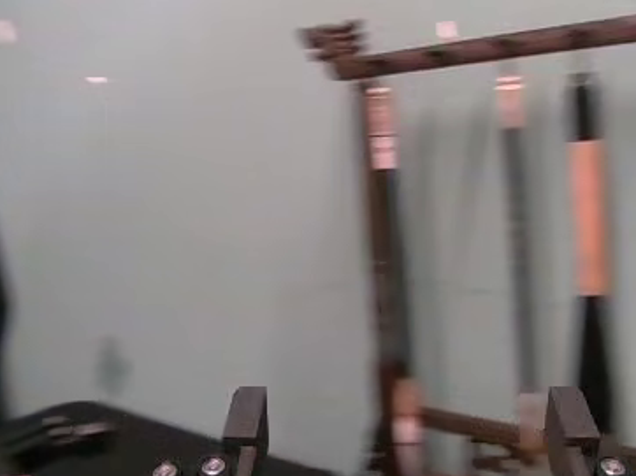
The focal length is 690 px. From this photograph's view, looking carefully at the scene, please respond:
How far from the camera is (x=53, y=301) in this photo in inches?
34.38

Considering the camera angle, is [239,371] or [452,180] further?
[239,371]

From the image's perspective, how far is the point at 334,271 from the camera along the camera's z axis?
57.2cm

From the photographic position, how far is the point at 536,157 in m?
0.433

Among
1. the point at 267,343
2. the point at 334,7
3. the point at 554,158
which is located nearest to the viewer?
the point at 554,158

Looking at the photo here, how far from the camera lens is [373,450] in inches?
18.32

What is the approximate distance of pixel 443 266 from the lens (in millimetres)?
498

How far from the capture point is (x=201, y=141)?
25.61 inches

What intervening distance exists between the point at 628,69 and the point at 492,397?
24.4 cm

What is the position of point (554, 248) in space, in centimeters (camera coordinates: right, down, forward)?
(15.3, 0.7, 43.9)

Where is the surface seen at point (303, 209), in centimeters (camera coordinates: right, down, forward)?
(-1.2, -2.4, 58.4)

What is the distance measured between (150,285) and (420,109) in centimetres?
38.3

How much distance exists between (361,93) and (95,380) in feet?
1.847

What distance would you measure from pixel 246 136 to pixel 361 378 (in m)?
0.230

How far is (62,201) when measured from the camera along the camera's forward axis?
823mm

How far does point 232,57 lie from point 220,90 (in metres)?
0.034

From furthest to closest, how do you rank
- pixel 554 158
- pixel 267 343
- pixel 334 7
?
pixel 267 343 > pixel 334 7 > pixel 554 158

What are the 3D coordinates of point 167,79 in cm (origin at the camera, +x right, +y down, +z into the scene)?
(-14.3, -15.2, 66.6)

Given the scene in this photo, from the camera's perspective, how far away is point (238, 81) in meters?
0.605

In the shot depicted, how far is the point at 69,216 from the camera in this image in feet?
2.685

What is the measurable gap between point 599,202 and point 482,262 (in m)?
0.139

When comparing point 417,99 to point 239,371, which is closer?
point 417,99

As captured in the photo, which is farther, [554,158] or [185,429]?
[185,429]
